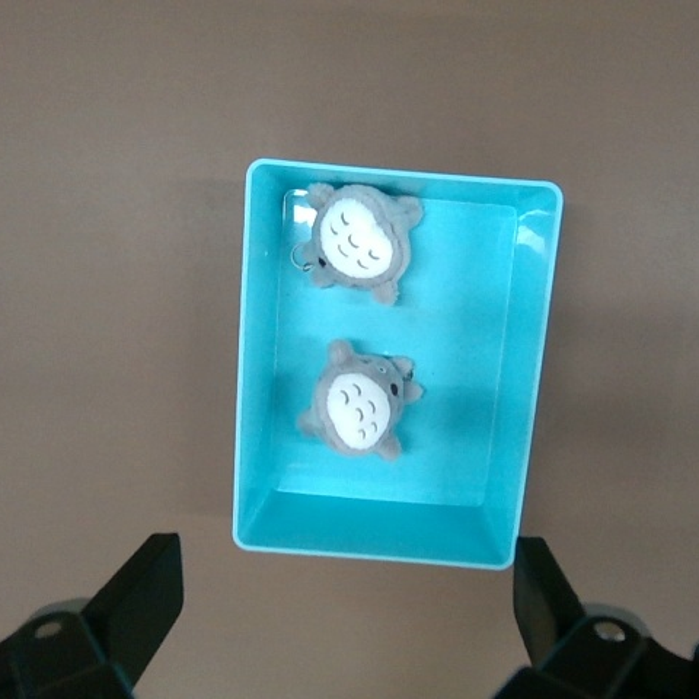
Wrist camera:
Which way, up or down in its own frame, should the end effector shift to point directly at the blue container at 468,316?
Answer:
Go up.
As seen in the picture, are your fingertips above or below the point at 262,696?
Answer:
The fingertips appear above the point at 262,696 in the picture.
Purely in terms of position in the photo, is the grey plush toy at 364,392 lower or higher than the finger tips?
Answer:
The grey plush toy at 364,392 is higher in the photo.
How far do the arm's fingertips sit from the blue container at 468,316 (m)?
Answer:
Distance is 0.41 m.
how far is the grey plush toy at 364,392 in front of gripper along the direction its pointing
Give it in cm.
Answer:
Around 33 cm forward.
